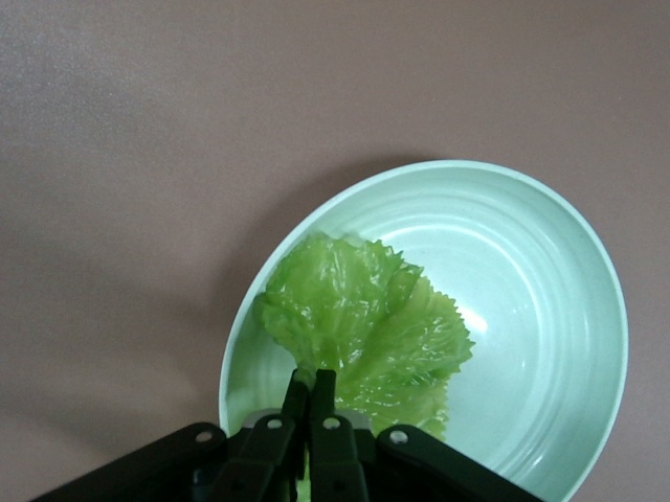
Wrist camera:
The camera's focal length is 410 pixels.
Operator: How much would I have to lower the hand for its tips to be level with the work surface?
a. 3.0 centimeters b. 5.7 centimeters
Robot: a. 3.0 centimeters
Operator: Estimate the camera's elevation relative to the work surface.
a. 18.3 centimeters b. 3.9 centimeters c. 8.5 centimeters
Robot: a. 18.3 centimeters
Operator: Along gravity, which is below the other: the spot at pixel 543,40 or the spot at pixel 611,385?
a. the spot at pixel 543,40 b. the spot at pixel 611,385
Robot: a. the spot at pixel 543,40
